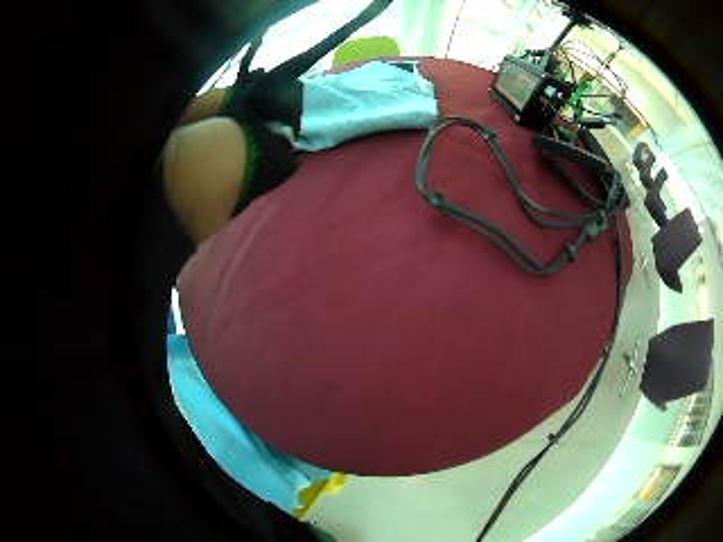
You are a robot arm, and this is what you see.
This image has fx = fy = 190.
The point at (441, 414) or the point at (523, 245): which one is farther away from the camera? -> The point at (523, 245).
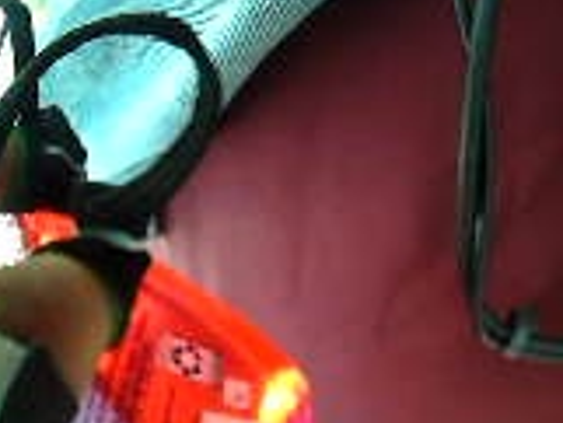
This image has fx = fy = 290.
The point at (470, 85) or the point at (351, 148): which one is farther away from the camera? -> The point at (351, 148).
